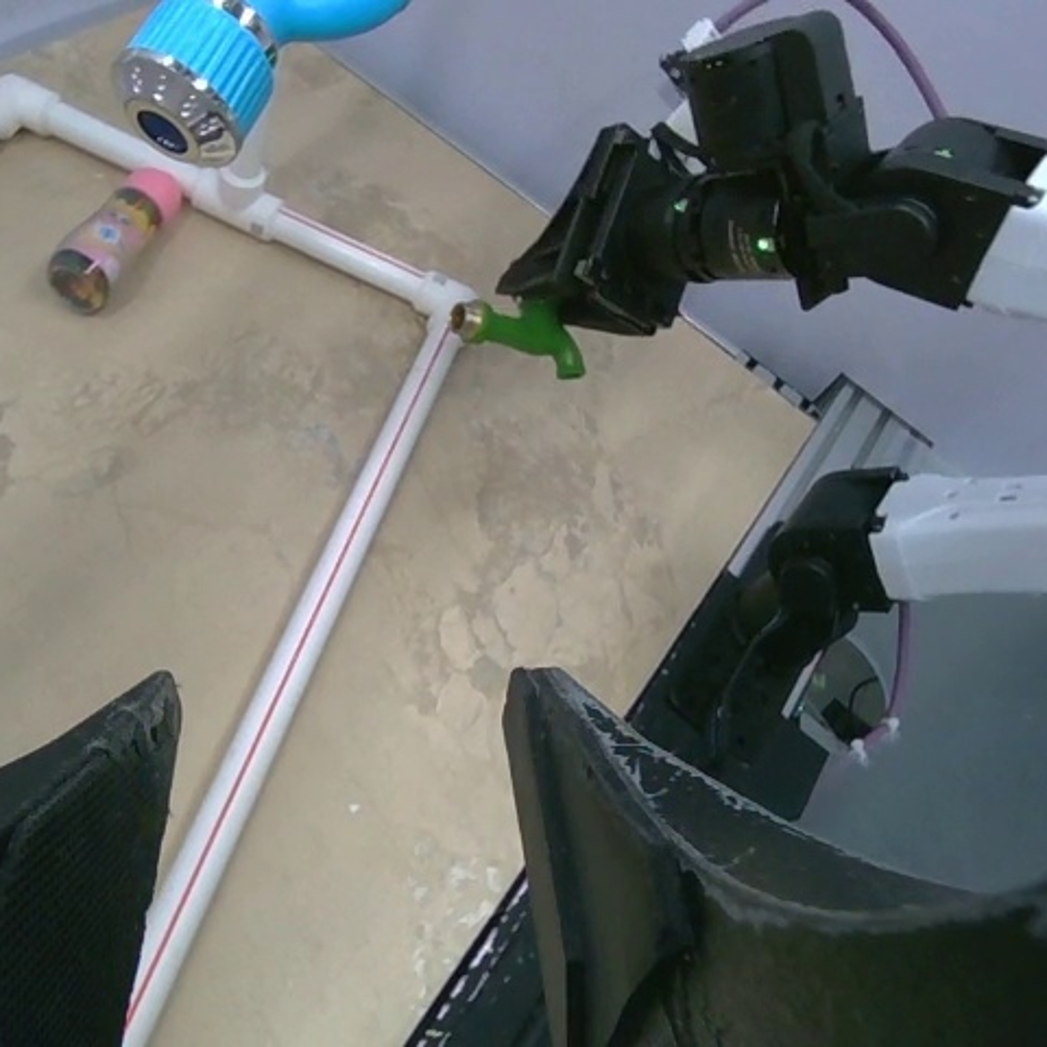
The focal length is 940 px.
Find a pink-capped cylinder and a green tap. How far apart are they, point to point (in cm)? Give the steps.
Pink-capped cylinder: at (99, 251), depth: about 62.5 cm
Green tap: at (528, 332), depth: about 60.0 cm
Gap in the image plane: about 29.0 cm
Depth gap = 62.5 - 60.0 = 2.5 cm
Straight-line distance = sqrt(gap in the image plane^2 + depth gap^2) = sqrt(29.0^2 + 2.5^2) = 29.1 cm
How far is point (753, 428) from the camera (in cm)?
77.7
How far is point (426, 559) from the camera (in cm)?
62.8
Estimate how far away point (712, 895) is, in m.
0.07
